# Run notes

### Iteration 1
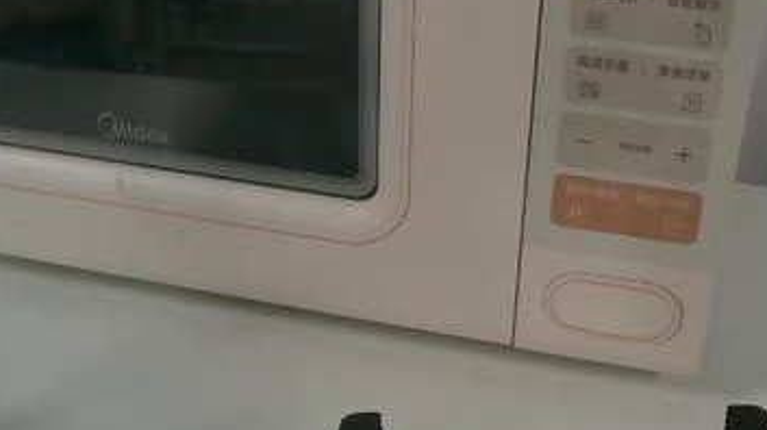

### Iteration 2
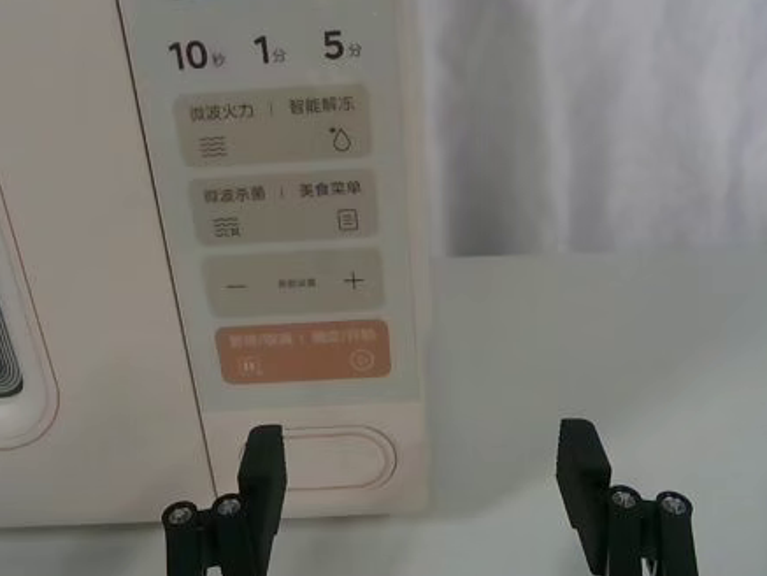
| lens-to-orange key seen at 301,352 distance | 23.6 centimeters. |
